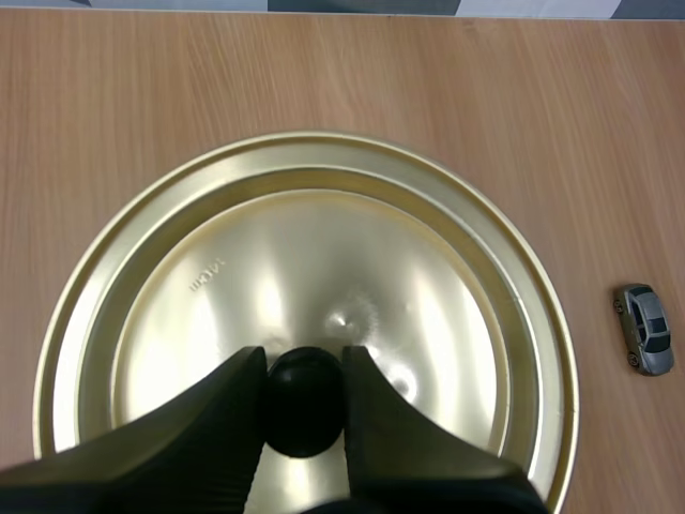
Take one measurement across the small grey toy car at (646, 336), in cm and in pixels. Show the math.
Actual size ~ 6.7 cm
Edges: (632, 283), (656, 374)
Size in pixels = sqrt((656 - 632)**2 + (374 - 283)**2) = 94 px
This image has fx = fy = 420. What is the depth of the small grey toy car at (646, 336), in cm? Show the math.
Distance from the camera = focal length * actual size / size in pixels = 420 * 6.7 / 94 = 29.9 cm
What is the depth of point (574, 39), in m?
0.370
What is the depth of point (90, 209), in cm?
26.7
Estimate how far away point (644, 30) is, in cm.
38.7
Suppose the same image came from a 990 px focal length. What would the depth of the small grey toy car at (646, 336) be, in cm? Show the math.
Distance from the camera = focal length * actual size / size in pixels = 990 * 6.7 / 94 = 70.6 cm
